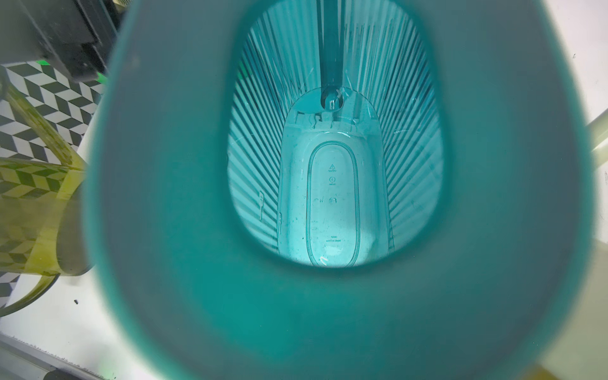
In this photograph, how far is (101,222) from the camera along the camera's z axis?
0.076 m

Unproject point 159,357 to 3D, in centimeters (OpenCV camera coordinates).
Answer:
(-4.8, 4.7, 6.6)

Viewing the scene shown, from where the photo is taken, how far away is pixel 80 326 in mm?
329

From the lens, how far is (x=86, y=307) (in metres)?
0.336

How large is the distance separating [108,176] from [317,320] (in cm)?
9.5

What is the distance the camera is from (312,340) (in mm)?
74

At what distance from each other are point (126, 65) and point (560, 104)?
168 mm

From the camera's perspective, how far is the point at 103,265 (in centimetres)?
7.2

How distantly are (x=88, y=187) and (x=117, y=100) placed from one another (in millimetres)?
32

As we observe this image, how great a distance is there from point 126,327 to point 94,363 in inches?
15.82

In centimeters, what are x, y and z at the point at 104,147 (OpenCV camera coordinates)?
(-7.7, -1.7, 7.8)

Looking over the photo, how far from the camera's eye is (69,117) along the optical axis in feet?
1.488

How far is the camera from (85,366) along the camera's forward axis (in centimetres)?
31.2

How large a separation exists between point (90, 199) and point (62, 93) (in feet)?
2.044

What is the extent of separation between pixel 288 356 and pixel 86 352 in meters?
0.447

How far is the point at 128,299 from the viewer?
0.071 meters

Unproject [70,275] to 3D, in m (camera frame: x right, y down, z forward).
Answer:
(-0.398, 0.123, 0.348)

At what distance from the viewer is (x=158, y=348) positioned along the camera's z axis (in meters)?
0.067
